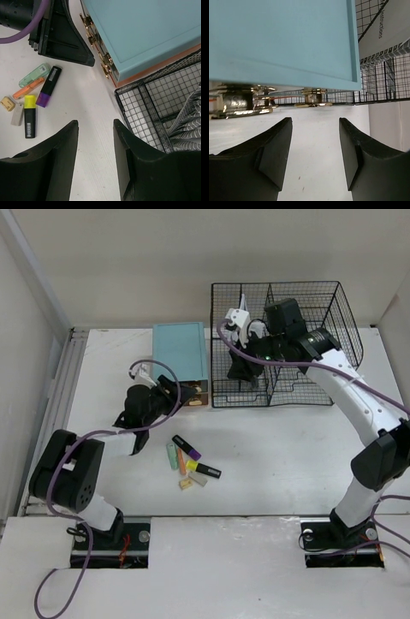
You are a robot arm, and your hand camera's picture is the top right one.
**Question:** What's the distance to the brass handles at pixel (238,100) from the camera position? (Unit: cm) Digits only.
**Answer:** 8.3

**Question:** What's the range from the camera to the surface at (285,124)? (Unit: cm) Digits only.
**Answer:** 12.3

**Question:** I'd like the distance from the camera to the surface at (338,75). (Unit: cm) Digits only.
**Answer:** 12.8

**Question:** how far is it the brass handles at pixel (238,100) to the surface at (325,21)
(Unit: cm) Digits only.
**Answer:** 8.1

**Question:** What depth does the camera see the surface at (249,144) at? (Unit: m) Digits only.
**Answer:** 0.087

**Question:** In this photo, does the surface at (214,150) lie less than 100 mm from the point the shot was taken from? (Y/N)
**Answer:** N

